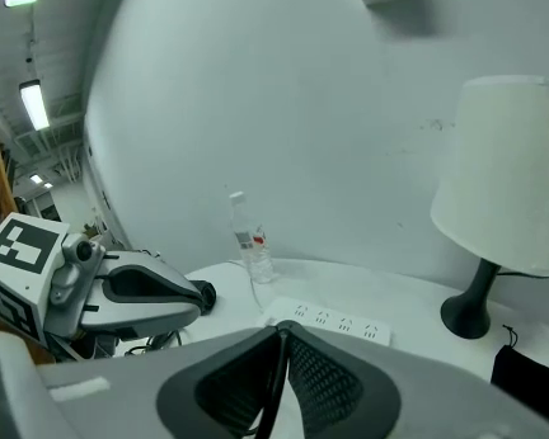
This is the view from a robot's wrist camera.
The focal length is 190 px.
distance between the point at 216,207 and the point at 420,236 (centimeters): 62.9
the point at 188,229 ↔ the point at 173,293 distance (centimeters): 82.0
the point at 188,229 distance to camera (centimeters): 91.3
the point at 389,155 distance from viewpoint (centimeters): 31.0
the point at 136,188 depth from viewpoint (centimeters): 122.2
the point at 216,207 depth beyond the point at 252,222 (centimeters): 28.1
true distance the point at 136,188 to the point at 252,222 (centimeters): 126.0
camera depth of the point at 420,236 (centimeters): 32.4
